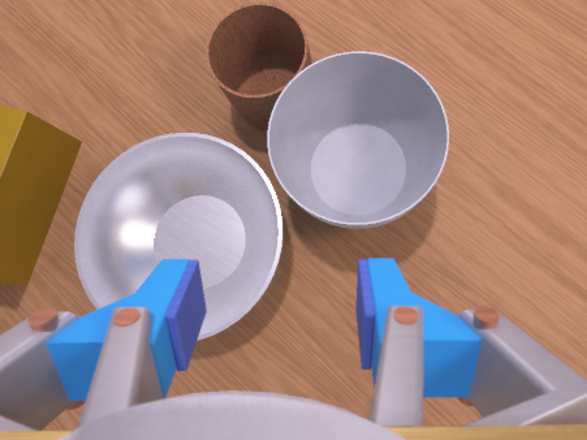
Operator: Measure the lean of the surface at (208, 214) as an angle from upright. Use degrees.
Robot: 90
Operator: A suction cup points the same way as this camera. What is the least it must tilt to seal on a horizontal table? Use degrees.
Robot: 13
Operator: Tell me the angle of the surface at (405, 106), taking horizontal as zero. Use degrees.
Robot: 76
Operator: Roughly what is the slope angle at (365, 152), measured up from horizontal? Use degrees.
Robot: 0
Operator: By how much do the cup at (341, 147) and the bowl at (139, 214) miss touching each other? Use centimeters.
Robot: 0.9
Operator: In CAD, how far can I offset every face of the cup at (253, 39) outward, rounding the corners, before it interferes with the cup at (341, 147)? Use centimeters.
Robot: 0.5
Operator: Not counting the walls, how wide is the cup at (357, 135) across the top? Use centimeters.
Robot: 9.7
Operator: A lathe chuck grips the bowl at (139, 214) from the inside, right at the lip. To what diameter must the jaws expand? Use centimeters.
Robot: 12.5
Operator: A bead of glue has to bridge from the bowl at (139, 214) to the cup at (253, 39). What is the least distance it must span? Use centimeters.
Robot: 2.5
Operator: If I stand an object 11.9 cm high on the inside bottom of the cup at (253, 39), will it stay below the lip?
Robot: no
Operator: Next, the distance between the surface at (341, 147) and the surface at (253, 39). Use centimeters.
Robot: 9.6
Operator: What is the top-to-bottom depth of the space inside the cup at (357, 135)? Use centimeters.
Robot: 6.6
